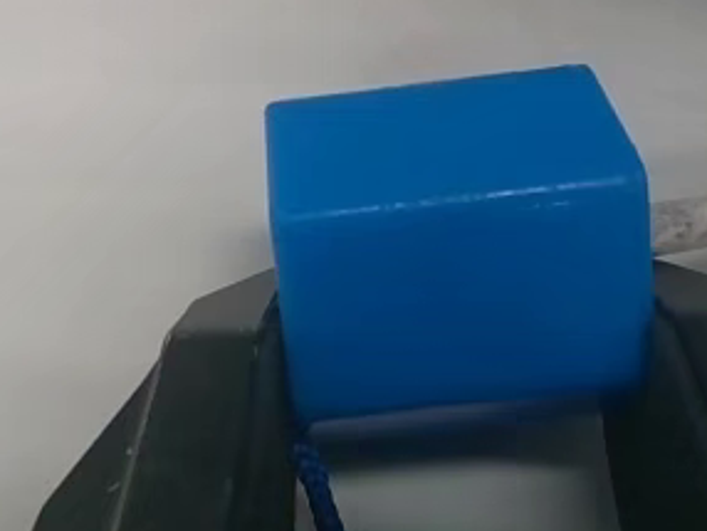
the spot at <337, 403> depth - 0.081 m
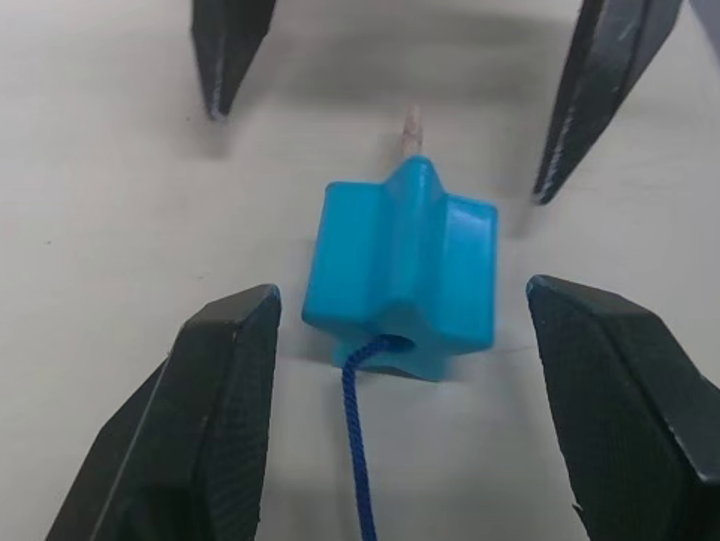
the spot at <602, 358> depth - 0.073 m
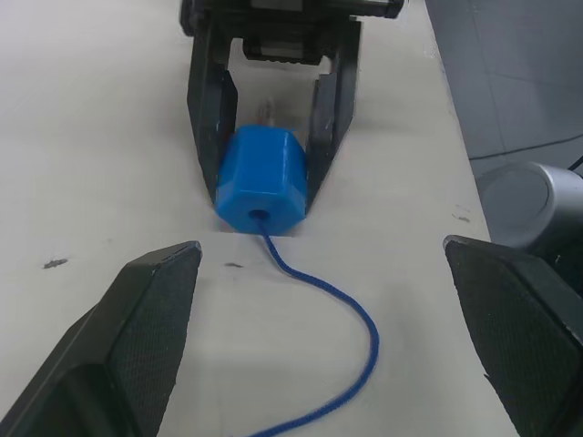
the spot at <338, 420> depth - 0.108 m
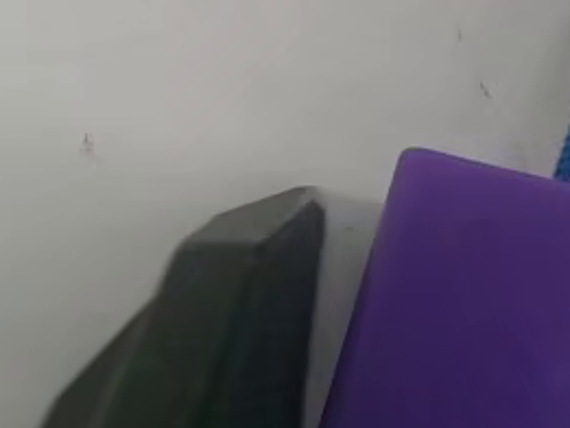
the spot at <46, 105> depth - 0.119 m
